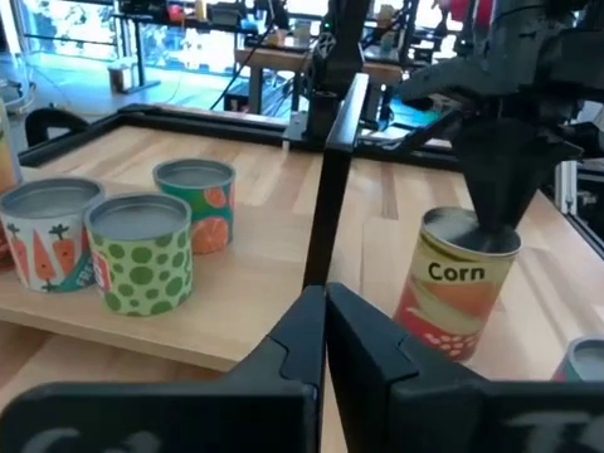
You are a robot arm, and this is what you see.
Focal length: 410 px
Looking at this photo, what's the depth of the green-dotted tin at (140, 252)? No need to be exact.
24 centimetres
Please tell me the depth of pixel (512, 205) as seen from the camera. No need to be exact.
30 centimetres
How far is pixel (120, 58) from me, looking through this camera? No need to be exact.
370 centimetres
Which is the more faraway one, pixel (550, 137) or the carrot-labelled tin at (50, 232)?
pixel (550, 137)
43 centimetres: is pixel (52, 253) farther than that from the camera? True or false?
false
